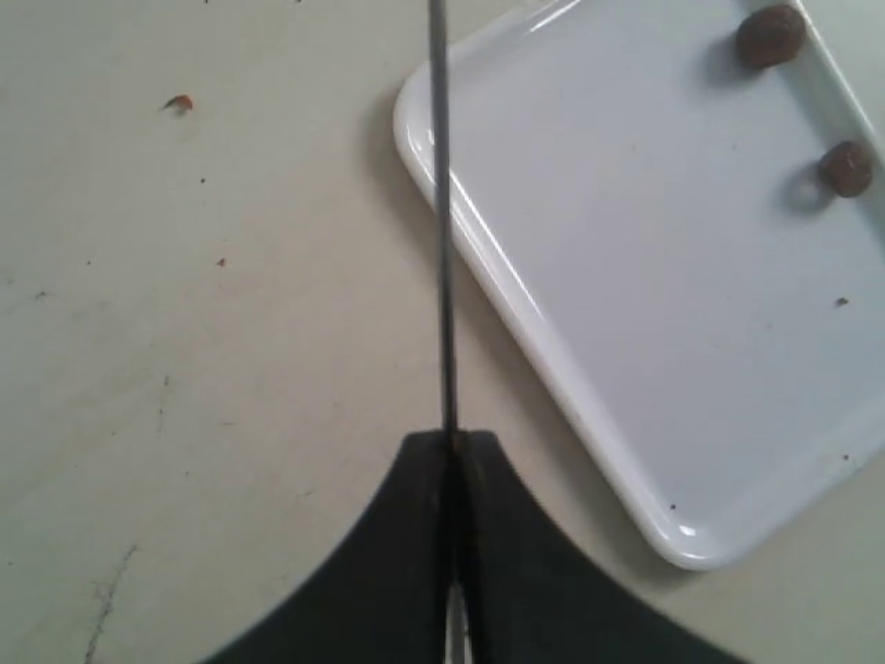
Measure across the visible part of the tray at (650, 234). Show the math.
Physical size: about 19.2 cm
Edges: (523, 347), (872, 129)
Size in the image = sqrt((872 - 523)^2 + (347 - 129)^2) = 411 px
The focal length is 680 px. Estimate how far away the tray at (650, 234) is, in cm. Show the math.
Distance = focal length * physical size / size in the image = 680 * 19.2 / 411 = 31.8 cm
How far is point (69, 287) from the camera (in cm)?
27.7
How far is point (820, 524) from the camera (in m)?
0.33
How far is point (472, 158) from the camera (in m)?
0.30
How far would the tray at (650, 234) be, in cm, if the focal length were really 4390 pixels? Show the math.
Distance = focal length * physical size / size in the image = 4390 * 19.2 / 411 = 205.1 cm
